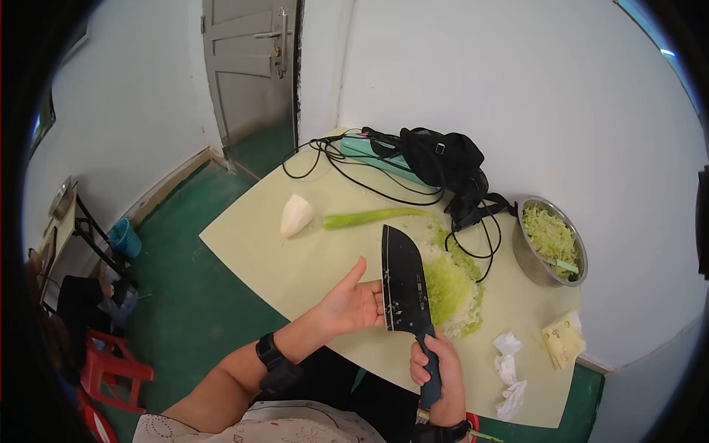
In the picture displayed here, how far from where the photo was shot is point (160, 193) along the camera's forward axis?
122.5 centimetres

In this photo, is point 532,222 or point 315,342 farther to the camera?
point 532,222

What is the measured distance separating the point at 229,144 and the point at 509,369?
1775 mm

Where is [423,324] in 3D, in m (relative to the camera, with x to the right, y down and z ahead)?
(0.077, 0.145, 0.295)

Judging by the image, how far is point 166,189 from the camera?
1236 millimetres

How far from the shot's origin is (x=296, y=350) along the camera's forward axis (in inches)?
10.68

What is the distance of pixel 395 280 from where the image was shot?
0.331 metres

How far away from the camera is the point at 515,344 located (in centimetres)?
34.5

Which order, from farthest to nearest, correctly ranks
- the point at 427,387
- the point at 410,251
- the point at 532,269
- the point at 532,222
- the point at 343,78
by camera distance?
the point at 343,78 > the point at 532,222 > the point at 532,269 > the point at 410,251 > the point at 427,387

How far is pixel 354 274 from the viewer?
309mm

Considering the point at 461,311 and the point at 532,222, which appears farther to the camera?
the point at 532,222

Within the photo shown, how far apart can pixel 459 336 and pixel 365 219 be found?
31.8 cm

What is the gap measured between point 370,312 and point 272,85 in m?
0.899

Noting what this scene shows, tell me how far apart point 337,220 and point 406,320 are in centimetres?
26.3

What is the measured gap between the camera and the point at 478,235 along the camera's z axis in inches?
21.24

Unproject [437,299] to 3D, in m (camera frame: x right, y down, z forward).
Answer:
(0.124, 0.140, 0.387)

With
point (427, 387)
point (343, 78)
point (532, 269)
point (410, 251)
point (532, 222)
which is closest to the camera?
point (427, 387)

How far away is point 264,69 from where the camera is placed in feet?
2.260

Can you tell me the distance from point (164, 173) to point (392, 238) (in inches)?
80.91

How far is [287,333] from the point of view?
284 millimetres

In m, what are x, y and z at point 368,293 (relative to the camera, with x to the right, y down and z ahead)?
(-0.002, 0.105, 0.330)

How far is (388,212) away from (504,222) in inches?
14.13

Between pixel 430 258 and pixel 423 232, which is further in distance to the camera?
pixel 423 232
